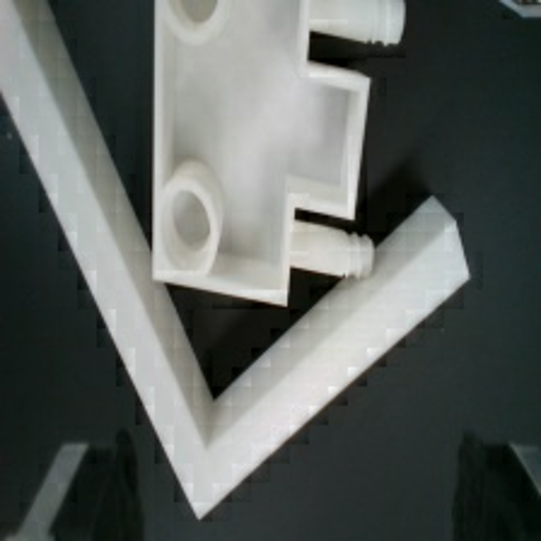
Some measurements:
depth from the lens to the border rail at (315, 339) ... 21 centimeters.
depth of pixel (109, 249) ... 19 centimeters.
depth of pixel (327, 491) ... 26 centimeters.
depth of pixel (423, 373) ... 25 centimeters.
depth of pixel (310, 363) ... 21 centimeters.
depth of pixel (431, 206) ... 22 centimeters.
